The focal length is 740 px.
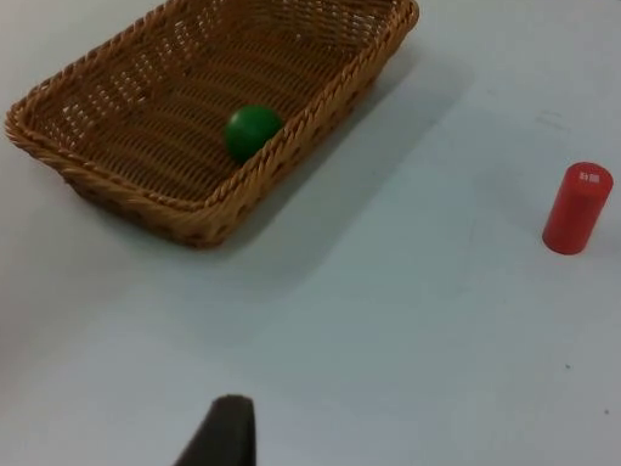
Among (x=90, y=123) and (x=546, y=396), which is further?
(x=90, y=123)

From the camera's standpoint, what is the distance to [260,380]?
0.450m

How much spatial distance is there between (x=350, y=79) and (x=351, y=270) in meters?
0.148

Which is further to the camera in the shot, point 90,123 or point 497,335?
point 90,123

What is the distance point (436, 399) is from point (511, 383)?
47 millimetres

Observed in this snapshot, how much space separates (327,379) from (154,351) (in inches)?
4.35

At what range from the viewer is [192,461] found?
0.089 m

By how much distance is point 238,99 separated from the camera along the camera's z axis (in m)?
0.620

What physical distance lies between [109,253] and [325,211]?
0.518 ft

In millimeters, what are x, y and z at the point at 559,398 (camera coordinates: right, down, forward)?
(146, 98, 444)

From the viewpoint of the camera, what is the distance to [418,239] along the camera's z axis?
0.528m

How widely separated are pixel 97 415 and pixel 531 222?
12.74 inches

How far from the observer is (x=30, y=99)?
1.762 ft

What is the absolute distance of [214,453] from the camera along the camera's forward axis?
0.301 feet

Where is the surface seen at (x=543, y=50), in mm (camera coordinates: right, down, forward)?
(207, -163, 679)

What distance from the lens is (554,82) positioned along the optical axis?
0.648 metres

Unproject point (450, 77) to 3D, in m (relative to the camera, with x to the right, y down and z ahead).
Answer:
(0.121, -0.135, 0.655)

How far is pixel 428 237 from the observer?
529 mm

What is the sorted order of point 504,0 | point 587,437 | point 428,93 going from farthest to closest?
1. point 504,0
2. point 428,93
3. point 587,437

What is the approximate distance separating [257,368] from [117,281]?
120mm

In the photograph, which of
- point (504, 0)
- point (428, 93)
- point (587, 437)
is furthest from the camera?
point (504, 0)

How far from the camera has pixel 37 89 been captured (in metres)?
0.544
